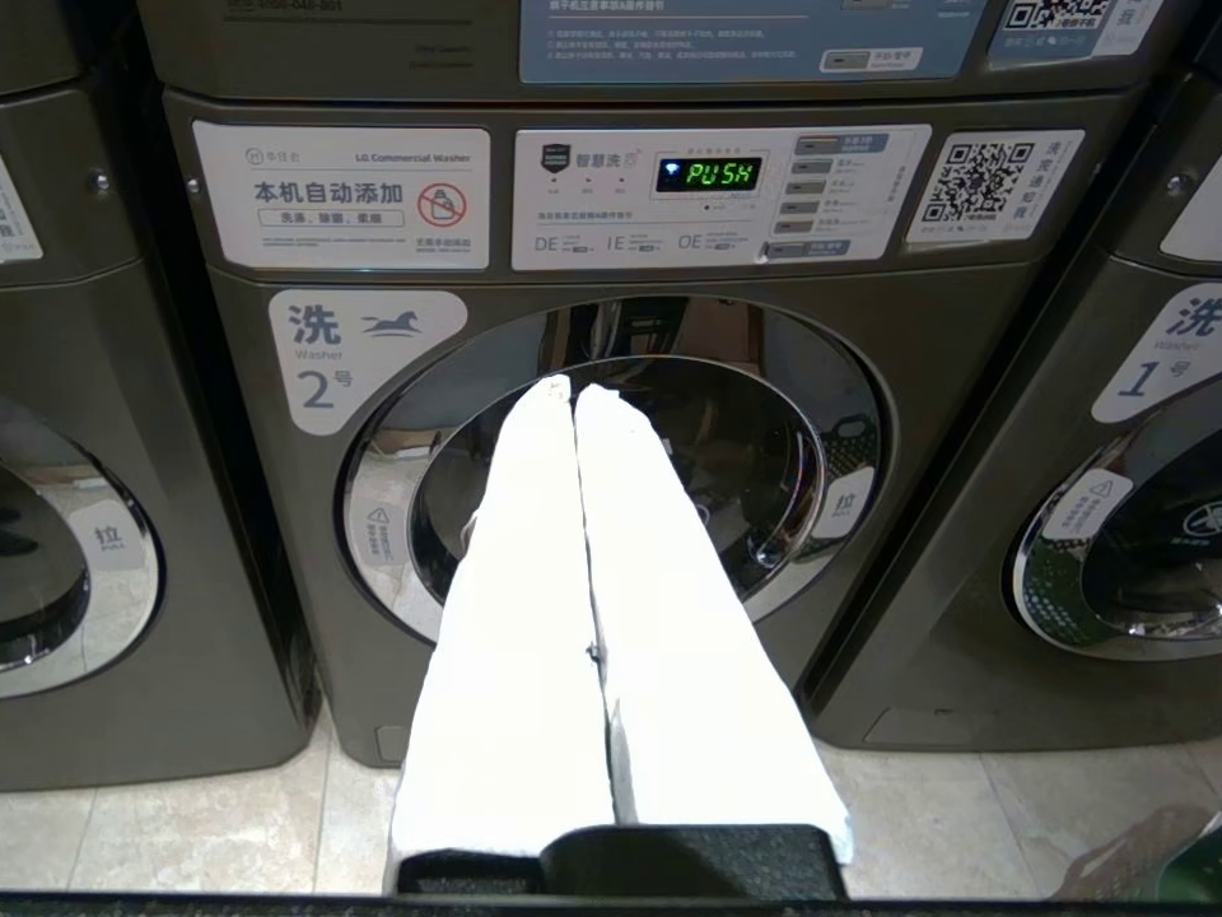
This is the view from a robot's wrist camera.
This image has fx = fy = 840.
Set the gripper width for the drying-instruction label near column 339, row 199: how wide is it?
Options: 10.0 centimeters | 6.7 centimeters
10.0 centimeters

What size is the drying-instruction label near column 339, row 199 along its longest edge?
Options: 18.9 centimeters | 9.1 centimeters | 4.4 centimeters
18.9 centimeters

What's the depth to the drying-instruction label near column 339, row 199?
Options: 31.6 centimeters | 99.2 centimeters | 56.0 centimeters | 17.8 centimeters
56.0 centimeters

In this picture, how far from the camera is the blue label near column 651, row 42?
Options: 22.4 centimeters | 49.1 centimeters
49.1 centimeters

